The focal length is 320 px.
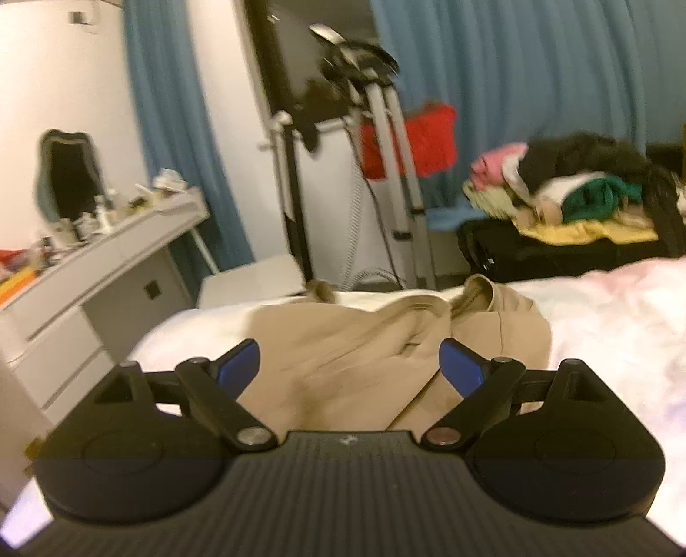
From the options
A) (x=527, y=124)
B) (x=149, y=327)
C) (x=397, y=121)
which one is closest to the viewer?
(x=397, y=121)

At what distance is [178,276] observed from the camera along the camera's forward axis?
1.686 meters

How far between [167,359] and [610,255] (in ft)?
3.160

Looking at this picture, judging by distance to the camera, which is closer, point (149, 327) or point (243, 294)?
point (243, 294)

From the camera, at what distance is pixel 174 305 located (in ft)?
5.469

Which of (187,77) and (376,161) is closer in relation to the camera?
(376,161)

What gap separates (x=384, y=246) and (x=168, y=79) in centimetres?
142.4

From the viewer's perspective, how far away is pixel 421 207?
100.1 centimetres

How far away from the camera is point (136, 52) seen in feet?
3.819

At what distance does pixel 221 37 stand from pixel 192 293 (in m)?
1.419

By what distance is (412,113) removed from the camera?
2.846 feet

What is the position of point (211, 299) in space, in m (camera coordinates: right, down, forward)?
(-0.464, 0.077, 1.079)

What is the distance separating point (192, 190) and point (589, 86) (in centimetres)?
182.0

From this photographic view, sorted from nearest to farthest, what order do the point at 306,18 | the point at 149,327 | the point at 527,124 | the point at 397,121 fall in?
the point at 397,121 < the point at 527,124 < the point at 306,18 < the point at 149,327

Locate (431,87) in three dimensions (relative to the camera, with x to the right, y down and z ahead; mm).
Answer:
(335, -726, 1045)

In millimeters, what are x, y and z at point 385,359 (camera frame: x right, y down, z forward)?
(33, 64, 249)

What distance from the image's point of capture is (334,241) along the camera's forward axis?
157.5cm

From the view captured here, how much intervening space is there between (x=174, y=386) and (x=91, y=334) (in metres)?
1.123

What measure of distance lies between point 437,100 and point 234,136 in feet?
3.223

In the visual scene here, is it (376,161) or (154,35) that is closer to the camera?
(376,161)

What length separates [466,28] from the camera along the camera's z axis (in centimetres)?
88.3

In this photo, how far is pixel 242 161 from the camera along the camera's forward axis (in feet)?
4.931

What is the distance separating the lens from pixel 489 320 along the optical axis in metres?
0.262
